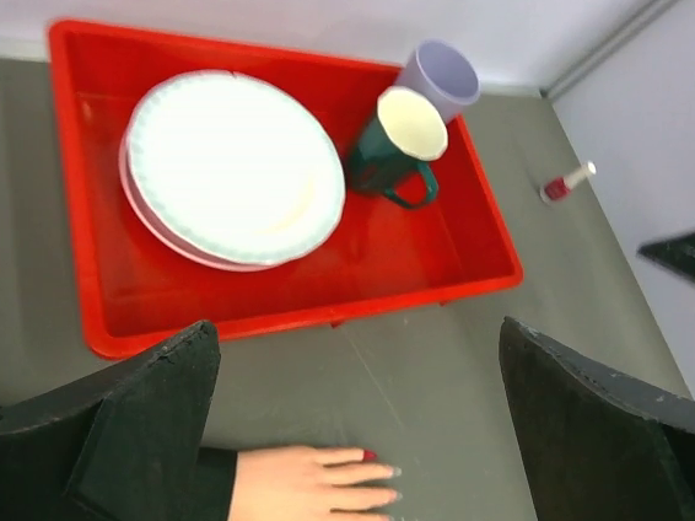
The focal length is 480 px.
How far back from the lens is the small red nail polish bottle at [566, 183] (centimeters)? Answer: Roughly 72.5 cm from the viewpoint.
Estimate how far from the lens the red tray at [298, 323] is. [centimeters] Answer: Approximately 39.3 cm.
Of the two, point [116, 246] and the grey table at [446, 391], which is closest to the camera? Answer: Point [116, 246] sits closer.
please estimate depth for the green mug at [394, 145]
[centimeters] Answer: Roughly 47.3 cm.
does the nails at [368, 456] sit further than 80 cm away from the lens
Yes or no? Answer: no
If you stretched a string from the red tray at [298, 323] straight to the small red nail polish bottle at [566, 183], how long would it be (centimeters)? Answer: Around 52.7 cm.
